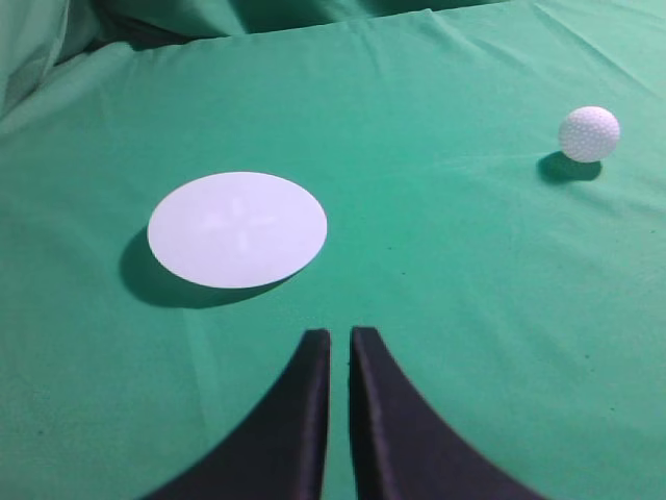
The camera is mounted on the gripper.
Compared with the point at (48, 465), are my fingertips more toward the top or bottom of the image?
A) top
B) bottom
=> A
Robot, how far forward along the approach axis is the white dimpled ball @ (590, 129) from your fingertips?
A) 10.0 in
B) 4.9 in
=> A
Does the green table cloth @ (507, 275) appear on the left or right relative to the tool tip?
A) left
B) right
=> B
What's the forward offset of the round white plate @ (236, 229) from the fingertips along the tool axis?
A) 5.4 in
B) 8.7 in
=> B
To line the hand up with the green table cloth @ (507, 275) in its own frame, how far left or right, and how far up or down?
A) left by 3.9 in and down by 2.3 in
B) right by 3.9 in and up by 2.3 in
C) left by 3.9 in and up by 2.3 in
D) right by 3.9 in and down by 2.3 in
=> D
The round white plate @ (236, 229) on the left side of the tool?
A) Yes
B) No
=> A
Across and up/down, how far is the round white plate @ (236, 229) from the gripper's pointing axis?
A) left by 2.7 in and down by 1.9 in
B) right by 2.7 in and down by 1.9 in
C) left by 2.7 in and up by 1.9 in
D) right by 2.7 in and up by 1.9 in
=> A
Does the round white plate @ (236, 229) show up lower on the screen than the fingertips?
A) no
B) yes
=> A
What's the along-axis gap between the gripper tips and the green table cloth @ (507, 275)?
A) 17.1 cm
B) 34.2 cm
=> A
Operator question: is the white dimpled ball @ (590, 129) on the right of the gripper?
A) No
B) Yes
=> B
